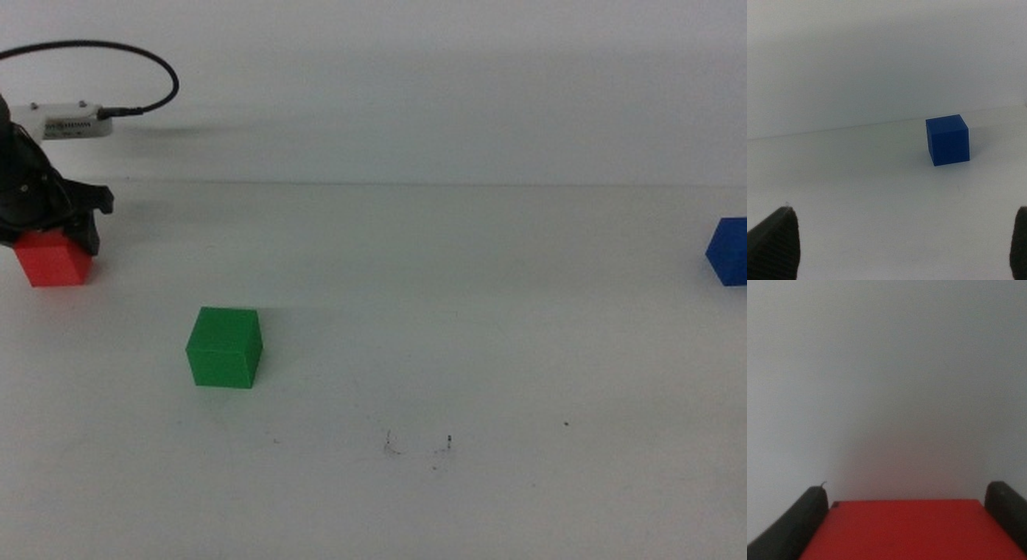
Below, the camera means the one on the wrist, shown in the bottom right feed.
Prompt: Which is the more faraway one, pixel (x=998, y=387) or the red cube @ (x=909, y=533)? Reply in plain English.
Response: Comparing the red cube @ (x=909, y=533) and pixel (x=998, y=387), the more distant object is pixel (x=998, y=387).

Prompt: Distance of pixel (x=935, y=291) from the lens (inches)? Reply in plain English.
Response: Seen from the camera, pixel (x=935, y=291) lies at a depth of 5.7 in.

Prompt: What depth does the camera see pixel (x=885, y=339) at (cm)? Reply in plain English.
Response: The distance from the camera to pixel (x=885, y=339) is 14.5 cm.

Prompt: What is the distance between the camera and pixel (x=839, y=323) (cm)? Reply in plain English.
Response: Pixel (x=839, y=323) has a depth from the camera of 14.4 cm.

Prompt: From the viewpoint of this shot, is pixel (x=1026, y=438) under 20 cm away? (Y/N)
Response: Y.

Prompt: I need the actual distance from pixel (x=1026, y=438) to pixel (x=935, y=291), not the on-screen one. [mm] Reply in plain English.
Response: As the crow flies, pixel (x=1026, y=438) to pixel (x=935, y=291) is 70 mm.

